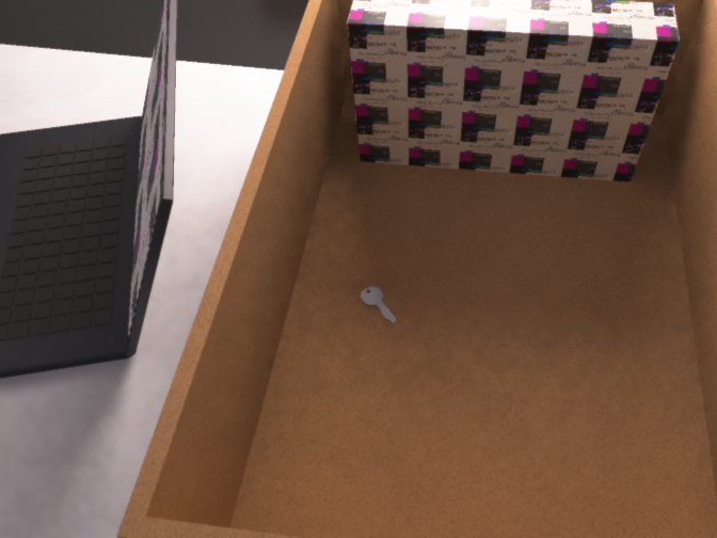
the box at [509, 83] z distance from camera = 68.8 cm
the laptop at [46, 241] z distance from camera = 75.1 cm
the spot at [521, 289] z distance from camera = 68.9 cm
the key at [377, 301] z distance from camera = 68.8 cm
